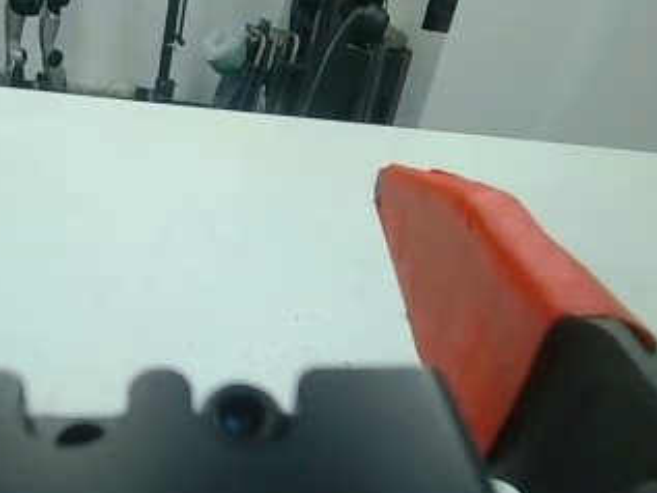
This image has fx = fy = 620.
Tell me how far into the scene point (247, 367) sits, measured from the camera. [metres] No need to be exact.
0.3
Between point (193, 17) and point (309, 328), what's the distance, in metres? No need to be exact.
3.2
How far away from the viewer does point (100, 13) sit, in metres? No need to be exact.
3.0
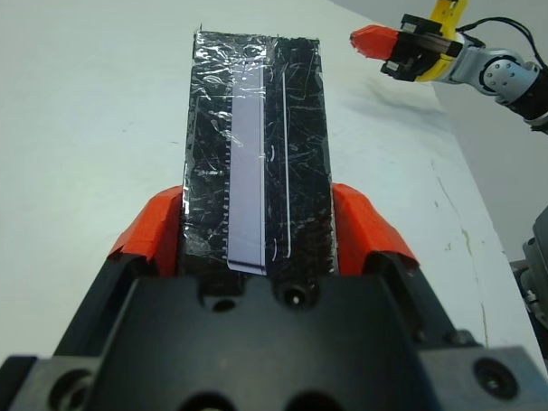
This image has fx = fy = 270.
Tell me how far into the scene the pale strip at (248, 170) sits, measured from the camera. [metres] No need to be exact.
0.1
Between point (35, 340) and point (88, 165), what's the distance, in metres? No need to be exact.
0.1
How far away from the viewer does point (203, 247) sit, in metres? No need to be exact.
0.1
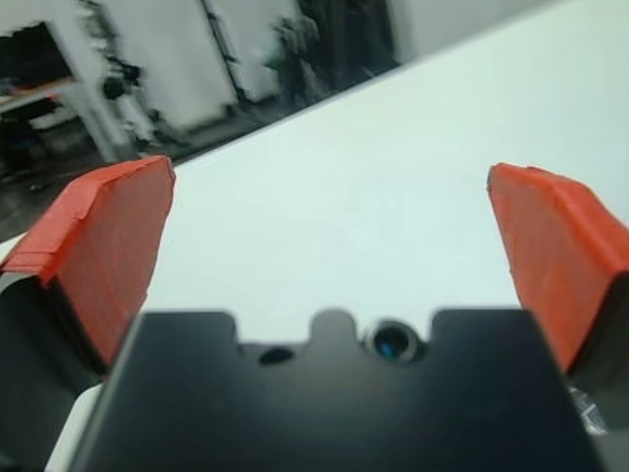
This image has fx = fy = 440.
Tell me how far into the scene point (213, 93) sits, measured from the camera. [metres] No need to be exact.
3.2
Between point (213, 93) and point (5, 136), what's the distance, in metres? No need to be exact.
1.4
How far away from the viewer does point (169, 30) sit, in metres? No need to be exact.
3.0
